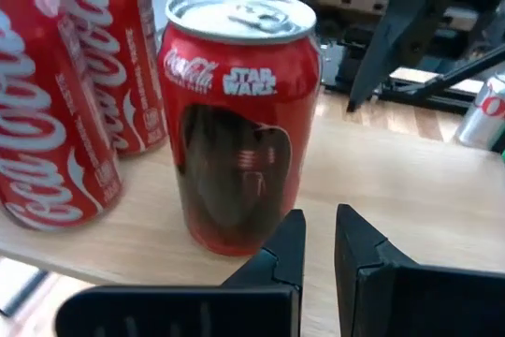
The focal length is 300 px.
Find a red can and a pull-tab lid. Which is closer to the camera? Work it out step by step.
Red can: at (45, 153), depth ≈ 13.8 cm
Pull-tab lid: at (234, 21), depth ≈ 10.2 cm
Depths: 10.2 < 13.8
Closer to the camera: pull-tab lid
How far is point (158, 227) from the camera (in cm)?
18.4
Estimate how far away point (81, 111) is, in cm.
14.5
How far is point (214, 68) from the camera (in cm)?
9.8
